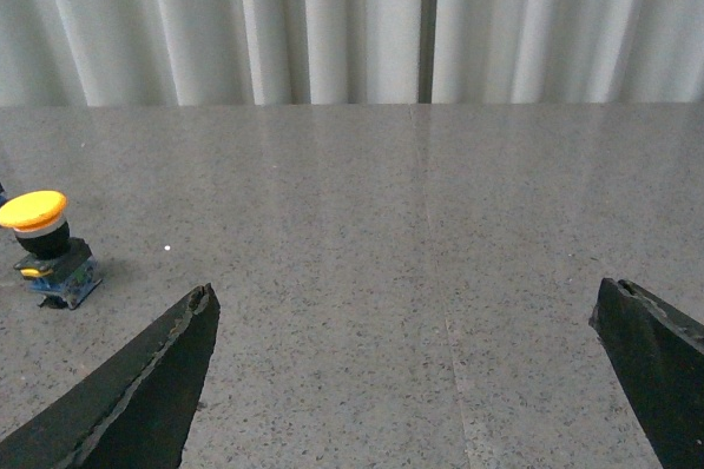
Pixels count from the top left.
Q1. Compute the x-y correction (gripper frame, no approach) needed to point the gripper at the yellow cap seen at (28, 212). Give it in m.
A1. 0.210 m to the left, 0.085 m down

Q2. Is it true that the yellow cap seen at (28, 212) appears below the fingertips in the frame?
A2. no

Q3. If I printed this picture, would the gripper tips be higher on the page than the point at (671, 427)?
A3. yes

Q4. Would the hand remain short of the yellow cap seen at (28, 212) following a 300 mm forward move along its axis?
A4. no

